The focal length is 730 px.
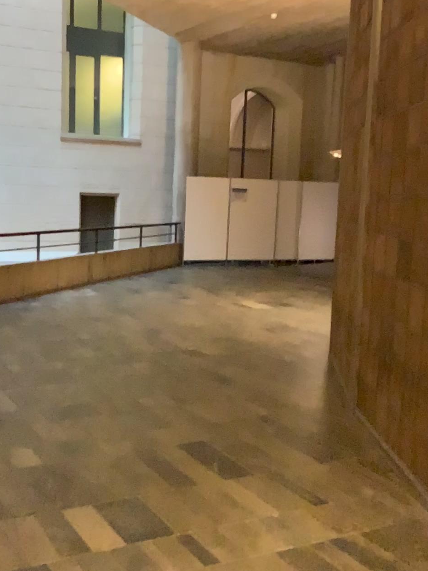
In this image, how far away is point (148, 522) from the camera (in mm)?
3434

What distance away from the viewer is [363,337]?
504 cm

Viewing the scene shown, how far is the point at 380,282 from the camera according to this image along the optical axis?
4721mm

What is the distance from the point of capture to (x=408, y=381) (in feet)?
13.4

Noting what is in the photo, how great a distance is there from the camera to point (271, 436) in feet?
15.4

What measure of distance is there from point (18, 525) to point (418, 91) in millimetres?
3059

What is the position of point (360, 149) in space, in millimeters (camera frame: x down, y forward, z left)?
(-924, 5037, -994)

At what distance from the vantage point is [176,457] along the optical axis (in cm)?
427

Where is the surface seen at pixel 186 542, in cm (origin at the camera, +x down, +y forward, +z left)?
(115, 326, 12)

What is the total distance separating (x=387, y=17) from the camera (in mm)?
4645

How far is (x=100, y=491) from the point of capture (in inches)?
147

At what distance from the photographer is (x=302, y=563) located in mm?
3133

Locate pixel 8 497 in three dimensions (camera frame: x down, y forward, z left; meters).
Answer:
(1.06, 3.59, 1.02)
